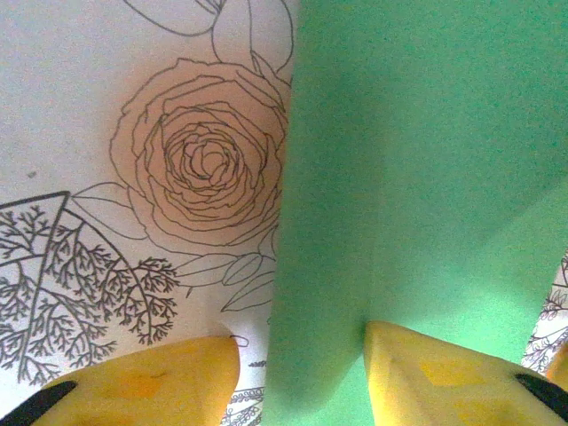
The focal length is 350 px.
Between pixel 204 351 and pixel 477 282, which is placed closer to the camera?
pixel 204 351

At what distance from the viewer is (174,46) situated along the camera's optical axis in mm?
62

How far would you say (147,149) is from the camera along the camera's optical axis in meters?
0.067

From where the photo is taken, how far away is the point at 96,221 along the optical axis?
0.070 m

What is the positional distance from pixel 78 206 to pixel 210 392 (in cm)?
5.1

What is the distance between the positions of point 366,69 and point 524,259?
7.5 centimetres

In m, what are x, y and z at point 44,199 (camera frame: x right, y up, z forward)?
(-0.047, 0.003, 0.066)

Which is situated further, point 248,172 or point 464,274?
point 464,274

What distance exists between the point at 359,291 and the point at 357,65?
54mm

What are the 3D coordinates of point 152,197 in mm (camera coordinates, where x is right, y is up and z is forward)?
(-28, 3, 71)

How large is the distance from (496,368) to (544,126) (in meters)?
0.061

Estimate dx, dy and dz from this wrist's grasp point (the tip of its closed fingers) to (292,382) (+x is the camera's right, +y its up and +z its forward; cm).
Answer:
(0.0, -1.3, 0.3)

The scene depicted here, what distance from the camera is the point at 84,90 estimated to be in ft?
0.201

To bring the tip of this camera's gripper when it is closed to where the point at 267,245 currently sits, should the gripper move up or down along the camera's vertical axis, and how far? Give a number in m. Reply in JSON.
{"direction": "up", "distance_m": 0.027}

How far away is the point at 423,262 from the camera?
92 millimetres

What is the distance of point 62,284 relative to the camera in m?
0.073

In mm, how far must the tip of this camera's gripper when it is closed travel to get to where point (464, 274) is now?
52

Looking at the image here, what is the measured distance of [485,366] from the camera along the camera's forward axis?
66 millimetres

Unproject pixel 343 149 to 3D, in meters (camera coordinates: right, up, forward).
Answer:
(0.012, 0.014, 0.075)

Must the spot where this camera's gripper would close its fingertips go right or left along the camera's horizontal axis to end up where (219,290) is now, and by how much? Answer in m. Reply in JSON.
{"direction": "left", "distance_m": 0.018}

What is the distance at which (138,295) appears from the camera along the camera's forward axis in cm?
7.8

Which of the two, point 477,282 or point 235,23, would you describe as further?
point 477,282

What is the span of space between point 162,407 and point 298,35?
0.070 meters

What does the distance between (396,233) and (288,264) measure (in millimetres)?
28

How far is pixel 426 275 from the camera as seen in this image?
9.4 cm
